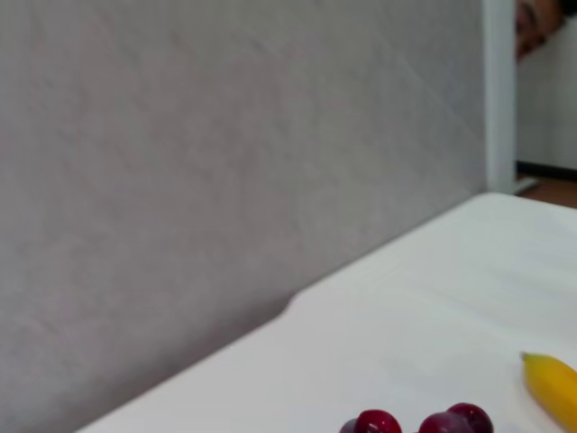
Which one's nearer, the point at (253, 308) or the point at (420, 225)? point at (253, 308)
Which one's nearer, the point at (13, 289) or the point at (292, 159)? point at (13, 289)
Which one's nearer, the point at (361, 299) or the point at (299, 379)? point at (299, 379)
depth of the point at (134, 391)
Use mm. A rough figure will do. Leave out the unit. 606
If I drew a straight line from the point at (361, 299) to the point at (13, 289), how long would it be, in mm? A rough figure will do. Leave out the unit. 382
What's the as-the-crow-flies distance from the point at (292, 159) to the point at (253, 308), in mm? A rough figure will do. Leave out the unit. 188
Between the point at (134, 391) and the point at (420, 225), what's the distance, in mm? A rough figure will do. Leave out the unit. 465
